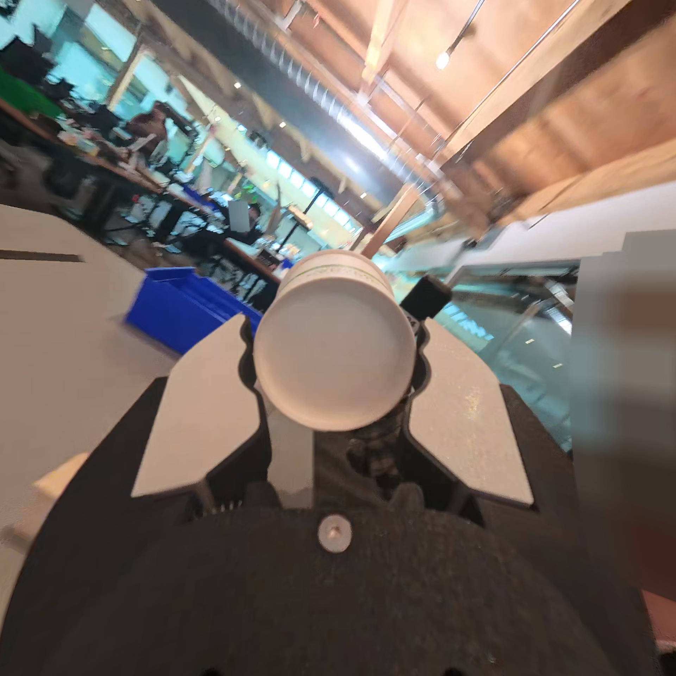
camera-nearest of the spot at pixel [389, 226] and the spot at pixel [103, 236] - The spot at pixel [103, 236]
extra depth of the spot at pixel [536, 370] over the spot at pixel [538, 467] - 3.14 m
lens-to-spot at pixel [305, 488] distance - 0.44 m
